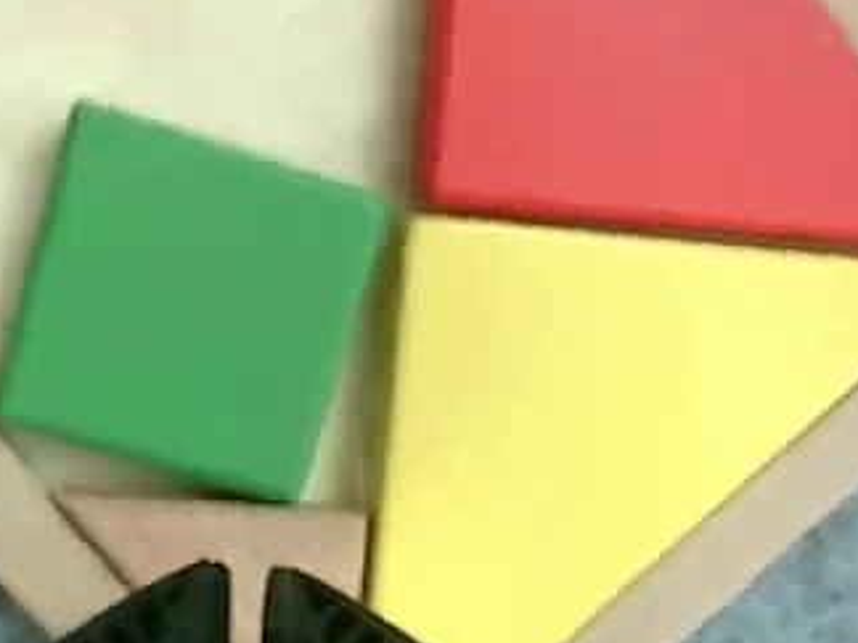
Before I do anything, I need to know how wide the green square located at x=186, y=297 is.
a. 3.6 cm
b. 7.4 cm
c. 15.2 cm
a. 3.6 cm
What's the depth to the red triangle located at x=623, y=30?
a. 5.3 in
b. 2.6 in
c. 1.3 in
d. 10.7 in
a. 5.3 in
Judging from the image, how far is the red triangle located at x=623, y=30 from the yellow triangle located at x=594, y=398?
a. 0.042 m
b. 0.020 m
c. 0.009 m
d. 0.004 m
a. 0.042 m
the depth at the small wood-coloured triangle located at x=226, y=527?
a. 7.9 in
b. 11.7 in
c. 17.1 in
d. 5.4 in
d. 5.4 in
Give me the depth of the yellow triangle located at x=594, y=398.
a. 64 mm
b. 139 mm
b. 139 mm
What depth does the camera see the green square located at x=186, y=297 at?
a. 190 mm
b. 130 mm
b. 130 mm
